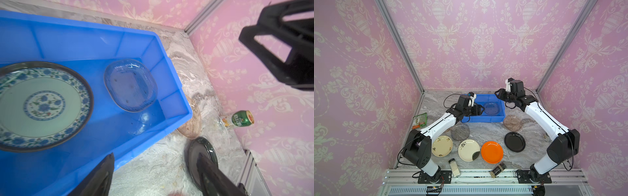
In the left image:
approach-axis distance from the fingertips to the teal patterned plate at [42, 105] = 109 mm.
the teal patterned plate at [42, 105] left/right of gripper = Left.
